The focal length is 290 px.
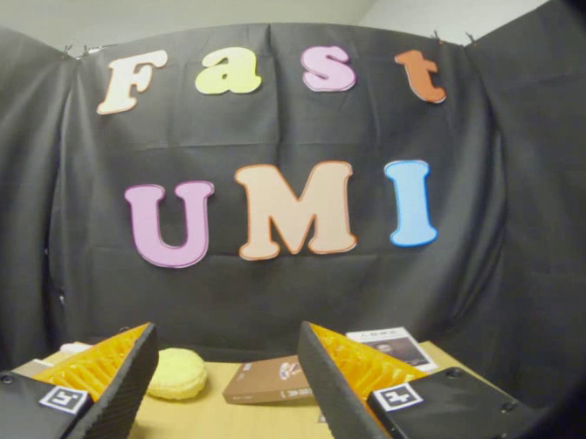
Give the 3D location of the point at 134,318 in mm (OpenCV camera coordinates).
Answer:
(-521, 396, 807)

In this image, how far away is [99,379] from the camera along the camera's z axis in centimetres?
7.0

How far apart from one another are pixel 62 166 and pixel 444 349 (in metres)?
1.599

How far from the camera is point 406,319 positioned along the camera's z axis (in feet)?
2.747

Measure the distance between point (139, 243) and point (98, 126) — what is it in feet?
1.852

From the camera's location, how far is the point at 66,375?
0.212ft

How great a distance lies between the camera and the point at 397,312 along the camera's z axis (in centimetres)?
84.5

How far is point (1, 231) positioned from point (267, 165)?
0.925 metres

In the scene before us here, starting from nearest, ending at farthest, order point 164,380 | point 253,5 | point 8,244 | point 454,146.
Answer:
point 164,380, point 8,244, point 454,146, point 253,5

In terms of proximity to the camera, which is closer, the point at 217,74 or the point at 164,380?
the point at 164,380

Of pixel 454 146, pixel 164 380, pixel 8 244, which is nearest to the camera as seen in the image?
pixel 164 380

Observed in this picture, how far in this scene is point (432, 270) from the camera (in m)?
0.845

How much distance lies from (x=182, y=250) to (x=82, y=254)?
0.386m

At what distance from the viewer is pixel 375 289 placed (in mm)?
859

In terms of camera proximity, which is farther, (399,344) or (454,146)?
(454,146)

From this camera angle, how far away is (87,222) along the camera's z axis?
2.698ft

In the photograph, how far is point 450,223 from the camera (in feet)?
2.793

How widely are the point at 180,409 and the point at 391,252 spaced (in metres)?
0.757

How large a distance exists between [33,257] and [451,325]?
149.7 centimetres

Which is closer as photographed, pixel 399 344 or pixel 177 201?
pixel 399 344

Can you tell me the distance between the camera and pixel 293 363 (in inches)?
23.08

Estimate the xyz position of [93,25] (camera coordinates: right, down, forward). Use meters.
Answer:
(-1.049, -1.300, 0.947)

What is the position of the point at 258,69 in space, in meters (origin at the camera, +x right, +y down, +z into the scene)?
(-0.094, -0.606, 0.877)
